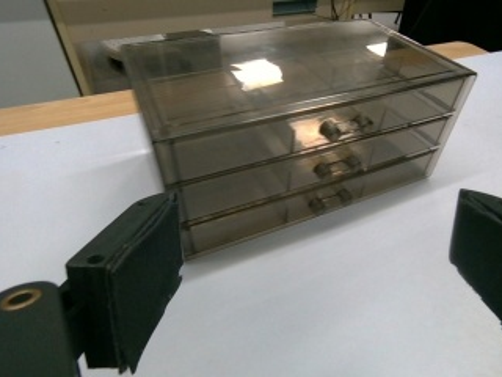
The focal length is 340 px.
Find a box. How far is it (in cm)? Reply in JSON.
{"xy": [292, 95], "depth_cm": 20.9}
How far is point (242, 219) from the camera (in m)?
0.239
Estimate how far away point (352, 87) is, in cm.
22.2
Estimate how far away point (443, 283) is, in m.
0.241
